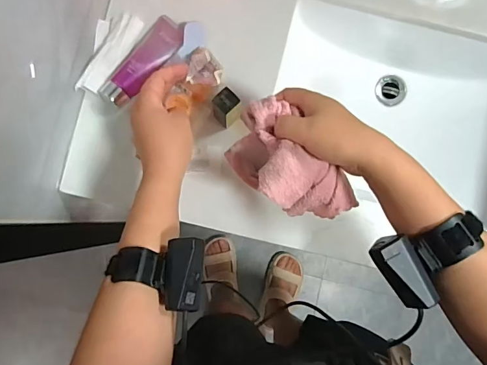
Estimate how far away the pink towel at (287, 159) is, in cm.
46.0
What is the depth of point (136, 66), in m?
0.581
